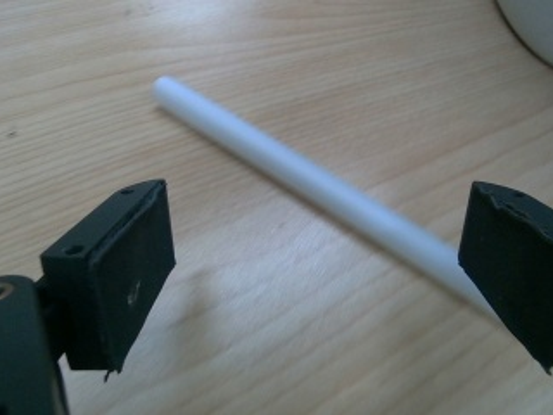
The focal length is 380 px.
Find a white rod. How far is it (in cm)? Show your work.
Pixel: (400, 236)
Opposite edges: (319, 208), (338, 179)
Size in the image = sqrt((338 - 319)**2 + (208 - 179)**2) = 35 px
Physical size ~ 1.3 cm
Distance from the camera = focal length * physical size / size in the image = 380 * 1.3 / 35 = 14.1 cm
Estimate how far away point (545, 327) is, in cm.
7.3
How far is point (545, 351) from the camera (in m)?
0.07
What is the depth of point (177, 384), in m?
0.11
